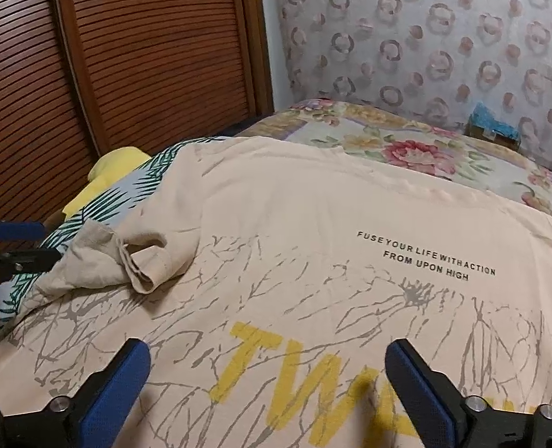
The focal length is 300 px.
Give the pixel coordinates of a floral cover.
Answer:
(413, 148)

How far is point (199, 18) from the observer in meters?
0.85

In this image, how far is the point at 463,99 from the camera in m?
1.49

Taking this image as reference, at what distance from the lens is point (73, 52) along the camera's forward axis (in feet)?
1.76

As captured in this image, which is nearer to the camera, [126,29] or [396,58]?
[126,29]

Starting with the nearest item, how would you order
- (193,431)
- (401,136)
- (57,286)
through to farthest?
(193,431) → (57,286) → (401,136)

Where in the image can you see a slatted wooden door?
(29, 52)

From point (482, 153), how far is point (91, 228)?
1.29 metres

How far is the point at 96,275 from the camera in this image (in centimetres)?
19.6

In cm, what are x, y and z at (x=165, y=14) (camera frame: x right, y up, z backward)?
(-33.6, 68.3, -73.5)

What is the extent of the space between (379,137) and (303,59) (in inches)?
48.58

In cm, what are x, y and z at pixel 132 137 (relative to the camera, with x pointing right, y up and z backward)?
(-42.2, 27.1, -79.5)

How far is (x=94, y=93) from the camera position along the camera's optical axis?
641 mm

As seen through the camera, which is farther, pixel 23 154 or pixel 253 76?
pixel 253 76

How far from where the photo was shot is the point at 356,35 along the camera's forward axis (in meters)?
1.64

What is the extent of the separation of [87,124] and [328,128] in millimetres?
854

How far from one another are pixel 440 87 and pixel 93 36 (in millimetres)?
1821

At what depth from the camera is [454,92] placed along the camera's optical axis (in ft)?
4.93

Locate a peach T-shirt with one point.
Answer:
[317,229]

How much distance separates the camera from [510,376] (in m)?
0.14
